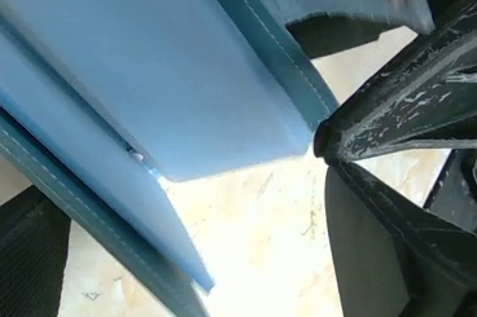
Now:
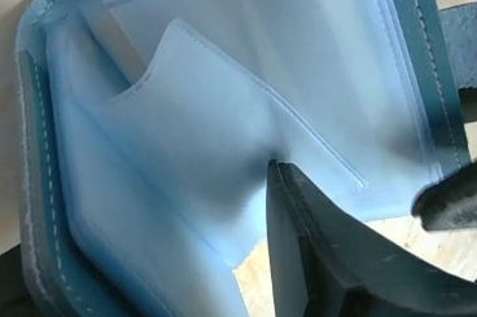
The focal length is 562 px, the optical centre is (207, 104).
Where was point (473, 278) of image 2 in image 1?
hidden
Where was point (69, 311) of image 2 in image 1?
on the gripper
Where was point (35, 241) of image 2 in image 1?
on the gripper
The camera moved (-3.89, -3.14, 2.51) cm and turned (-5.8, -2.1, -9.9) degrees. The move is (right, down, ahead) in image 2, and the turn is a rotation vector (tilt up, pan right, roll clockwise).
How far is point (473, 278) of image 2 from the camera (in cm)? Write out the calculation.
Match in image 1: hidden, so can't triangulate
Estimated depth ≈ 34.1 cm
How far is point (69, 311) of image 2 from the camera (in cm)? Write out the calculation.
Match in image 1: it moves with the camera, so can't triangulate
Estimated depth ≈ 6.6 cm
